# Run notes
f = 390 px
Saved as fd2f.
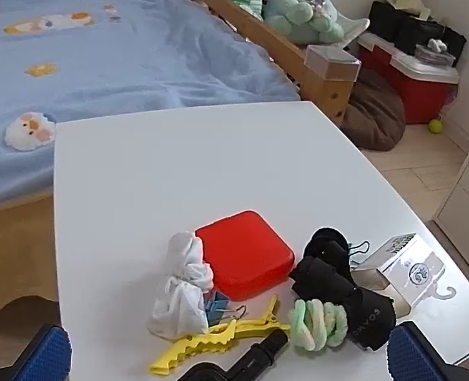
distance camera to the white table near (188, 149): 40.5 centimetres
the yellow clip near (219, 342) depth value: 23.0 centimetres
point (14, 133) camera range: 48.8 centimetres
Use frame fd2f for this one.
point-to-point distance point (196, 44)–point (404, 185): 87.0 centimetres
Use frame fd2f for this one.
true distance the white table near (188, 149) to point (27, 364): 33.7 centimetres
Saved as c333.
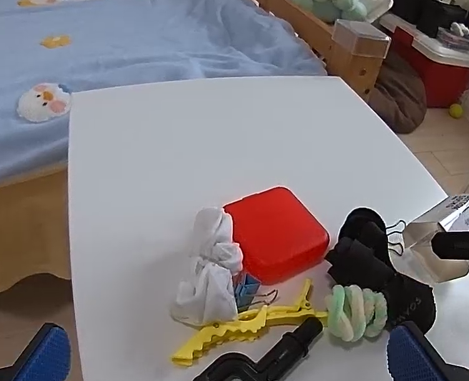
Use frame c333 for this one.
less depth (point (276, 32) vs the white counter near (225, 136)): The white counter near (225, 136)
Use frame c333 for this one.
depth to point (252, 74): 52.0 centimetres
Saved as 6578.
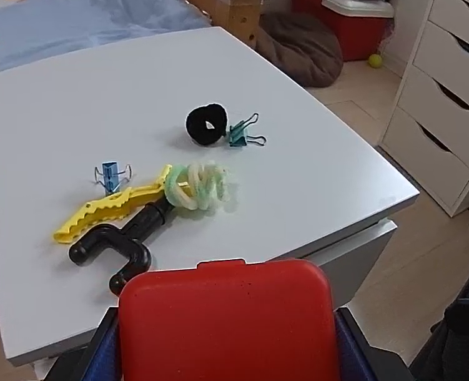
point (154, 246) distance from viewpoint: 25.0 centimetres
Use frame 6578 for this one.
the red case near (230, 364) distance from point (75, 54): 47.1 centimetres
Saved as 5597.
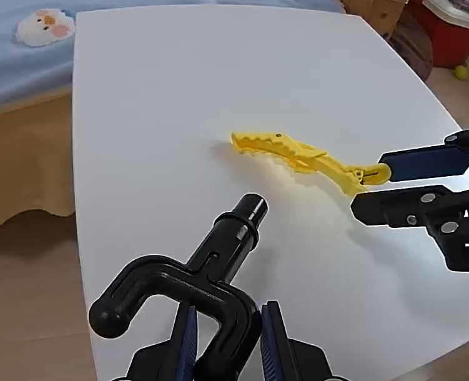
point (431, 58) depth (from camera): 131.9 centimetres
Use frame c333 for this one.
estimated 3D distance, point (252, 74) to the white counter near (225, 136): 19.6 centimetres
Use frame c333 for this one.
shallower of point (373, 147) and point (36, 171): Point (373, 147)
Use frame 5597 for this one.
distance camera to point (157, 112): 26.4 centimetres
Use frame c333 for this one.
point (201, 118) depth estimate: 37.9 centimetres
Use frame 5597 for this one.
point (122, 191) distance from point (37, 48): 31.0 centimetres
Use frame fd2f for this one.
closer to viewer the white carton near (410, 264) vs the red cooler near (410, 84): The white carton
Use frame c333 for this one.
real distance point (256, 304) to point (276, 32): 52.0 centimetres
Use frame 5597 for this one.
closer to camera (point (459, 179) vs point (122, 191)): Point (122, 191)
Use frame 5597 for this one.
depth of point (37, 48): 40.3 centimetres
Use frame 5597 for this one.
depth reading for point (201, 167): 23.8 centimetres
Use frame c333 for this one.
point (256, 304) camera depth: 23.6 centimetres
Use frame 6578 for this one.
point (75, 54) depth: 45.2 centimetres
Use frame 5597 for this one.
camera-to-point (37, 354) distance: 56.3 centimetres
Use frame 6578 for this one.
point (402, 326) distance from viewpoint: 75.1 centimetres
